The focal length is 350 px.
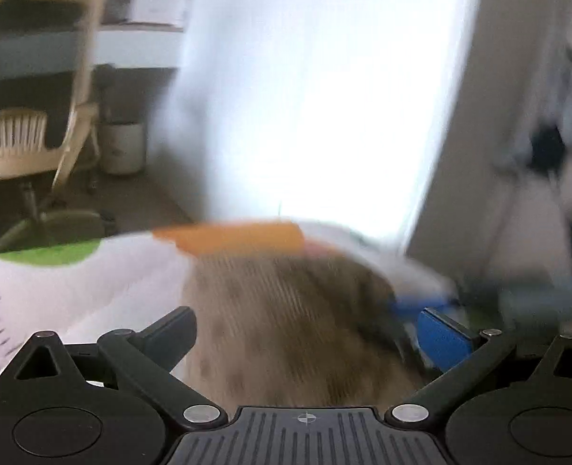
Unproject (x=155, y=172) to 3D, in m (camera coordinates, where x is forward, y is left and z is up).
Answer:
(1.666, 0.653, 0.298)

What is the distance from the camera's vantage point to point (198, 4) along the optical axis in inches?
45.60

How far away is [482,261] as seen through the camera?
1.09m

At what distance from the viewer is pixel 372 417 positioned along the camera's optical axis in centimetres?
6.0

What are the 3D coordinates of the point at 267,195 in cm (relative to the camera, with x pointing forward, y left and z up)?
(101.5, 5.4, 10.7)

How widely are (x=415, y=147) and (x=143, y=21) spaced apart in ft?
4.36

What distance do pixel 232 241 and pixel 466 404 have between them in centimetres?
32.2

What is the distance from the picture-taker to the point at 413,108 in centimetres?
61.7

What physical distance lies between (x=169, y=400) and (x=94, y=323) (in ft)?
0.68

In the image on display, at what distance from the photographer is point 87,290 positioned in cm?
25.7

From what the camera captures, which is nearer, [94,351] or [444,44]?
[94,351]

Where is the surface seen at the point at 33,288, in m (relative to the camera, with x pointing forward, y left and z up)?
(0.233, 0.207, -0.046)

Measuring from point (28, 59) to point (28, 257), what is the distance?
0.78m

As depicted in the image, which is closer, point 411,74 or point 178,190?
point 411,74

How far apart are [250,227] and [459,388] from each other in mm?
346

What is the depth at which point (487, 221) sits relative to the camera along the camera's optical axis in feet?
3.44

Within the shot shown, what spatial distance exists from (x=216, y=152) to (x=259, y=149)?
0.25 metres

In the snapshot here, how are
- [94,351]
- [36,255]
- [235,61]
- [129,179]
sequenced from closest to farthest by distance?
1. [94,351]
2. [36,255]
3. [235,61]
4. [129,179]

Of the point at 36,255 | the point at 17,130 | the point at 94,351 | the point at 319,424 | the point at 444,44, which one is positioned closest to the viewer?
the point at 319,424

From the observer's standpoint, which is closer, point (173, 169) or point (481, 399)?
point (481, 399)

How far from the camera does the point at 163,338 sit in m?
0.11

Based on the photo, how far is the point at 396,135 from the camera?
2.170ft

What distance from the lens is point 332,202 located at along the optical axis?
82.9cm
